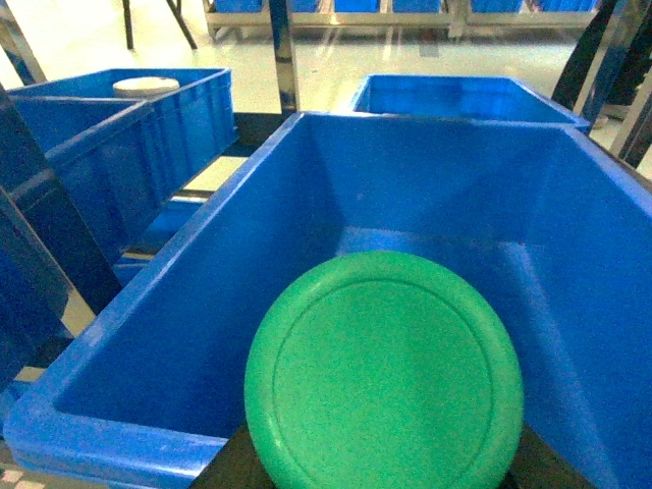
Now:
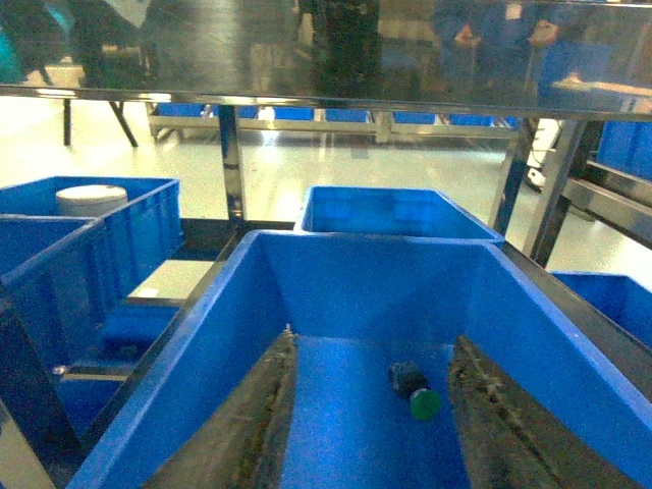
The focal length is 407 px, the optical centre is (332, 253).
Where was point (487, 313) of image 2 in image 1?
[556, 205]
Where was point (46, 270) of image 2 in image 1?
[96, 147]
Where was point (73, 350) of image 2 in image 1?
[131, 230]
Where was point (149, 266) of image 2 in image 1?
[203, 158]
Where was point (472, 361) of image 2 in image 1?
on the gripper
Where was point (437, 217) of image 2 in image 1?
[510, 108]
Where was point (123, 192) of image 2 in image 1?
[176, 83]
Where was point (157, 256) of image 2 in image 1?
[210, 148]
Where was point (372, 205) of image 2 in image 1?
[436, 96]
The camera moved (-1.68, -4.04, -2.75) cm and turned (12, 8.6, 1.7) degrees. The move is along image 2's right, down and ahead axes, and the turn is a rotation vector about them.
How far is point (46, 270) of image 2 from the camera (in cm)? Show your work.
Same point in image 1: (96, 147)
Lens distortion: small
Corrected for the turn = (96, 147) rotated by (-12, -8.6, -1.7) degrees = (13, 237)
Parallax in x = 13 - 46 = -33 px
Pixels from centre = 13 - 332 = -319 px
Depth = (focal length * move right - pixels from centre * move ahead) / parallax = (407 * (-1.68) - (-319) * (-2.75)) / (-33) = (-683.76 - 877.25) / (-33) = -1561.01 / (-33) = 47.3 cm
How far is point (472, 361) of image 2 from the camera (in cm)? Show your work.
Same point in image 1: it moves with the camera, so can't triangulate
Depth by eye: about 8.4 cm
